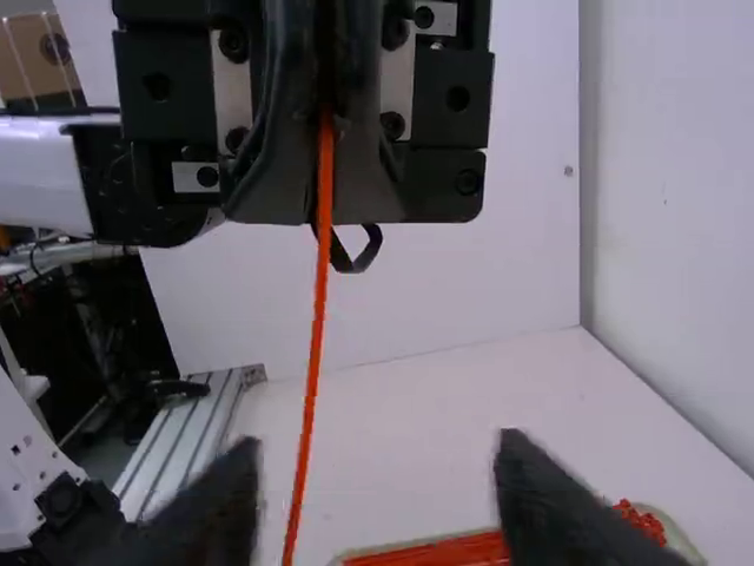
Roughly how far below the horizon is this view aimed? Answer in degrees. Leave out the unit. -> 21
